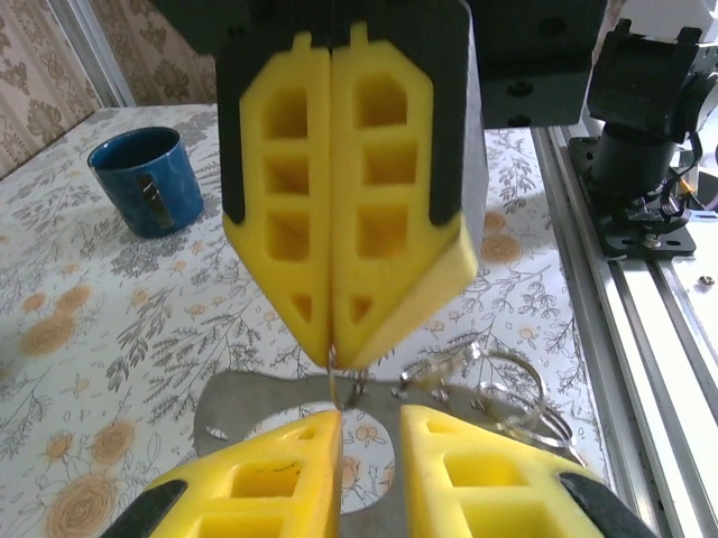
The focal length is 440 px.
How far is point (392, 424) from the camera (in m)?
0.28
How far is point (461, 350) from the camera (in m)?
0.32
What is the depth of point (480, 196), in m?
0.09
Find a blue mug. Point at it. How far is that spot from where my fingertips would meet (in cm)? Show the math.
Where the fingertips would meet: pixel (371, 429), depth ≈ 9.4 cm
Blue mug: pixel (140, 167), depth ≈ 39.5 cm
Ahead = object depth - fingertip depth = 39.5 - 9.4 = 30.1 cm
Right of the fingertips ≈ -20.4 cm
Down from the fingertips ≈ -12.7 cm
Distance = √(ahead² + right² + down²) = √(30.1² + (-20.4)² + (-12.7)²) = 38.5 cm
